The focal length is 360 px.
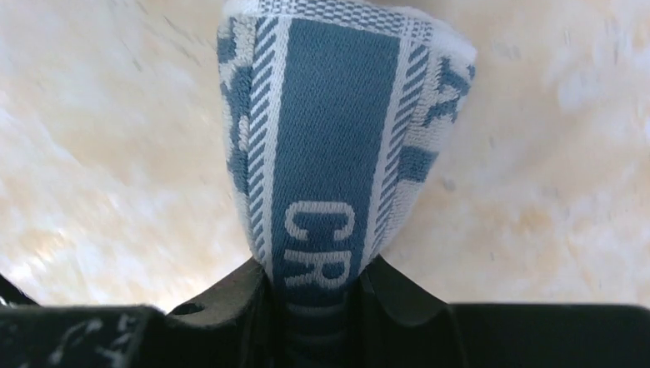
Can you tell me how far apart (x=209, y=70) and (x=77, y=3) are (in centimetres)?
4.8

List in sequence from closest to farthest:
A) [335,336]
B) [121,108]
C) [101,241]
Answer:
[335,336], [121,108], [101,241]

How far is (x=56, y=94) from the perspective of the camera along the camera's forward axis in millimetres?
135

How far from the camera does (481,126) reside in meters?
0.137

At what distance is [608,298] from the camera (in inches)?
6.55

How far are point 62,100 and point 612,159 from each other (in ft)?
0.705

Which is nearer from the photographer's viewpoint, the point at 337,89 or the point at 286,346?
the point at 337,89

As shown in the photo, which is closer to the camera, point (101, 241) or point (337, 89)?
point (337, 89)

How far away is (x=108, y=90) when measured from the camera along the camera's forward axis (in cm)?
13.4

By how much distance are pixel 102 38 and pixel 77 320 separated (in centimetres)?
12.7

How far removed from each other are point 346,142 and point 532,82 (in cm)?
9.0

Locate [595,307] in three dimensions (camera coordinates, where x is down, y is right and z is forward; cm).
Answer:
(1.2, 2.6, 3.4)

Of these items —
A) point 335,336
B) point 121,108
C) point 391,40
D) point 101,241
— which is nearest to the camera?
point 391,40

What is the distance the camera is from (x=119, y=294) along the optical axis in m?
0.169

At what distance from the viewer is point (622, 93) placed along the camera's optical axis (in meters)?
0.132

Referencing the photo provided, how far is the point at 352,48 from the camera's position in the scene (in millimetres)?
77

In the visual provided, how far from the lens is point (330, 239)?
9.0 cm

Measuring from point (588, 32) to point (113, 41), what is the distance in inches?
6.58

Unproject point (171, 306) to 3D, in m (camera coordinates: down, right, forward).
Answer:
(0.058, -0.073, 0.171)

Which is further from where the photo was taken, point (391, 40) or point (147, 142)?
point (147, 142)

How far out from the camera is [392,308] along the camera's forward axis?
7.1 cm

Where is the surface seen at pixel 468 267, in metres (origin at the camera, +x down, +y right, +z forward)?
(0.038, 0.065, 0.161)

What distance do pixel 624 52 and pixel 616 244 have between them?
0.082m
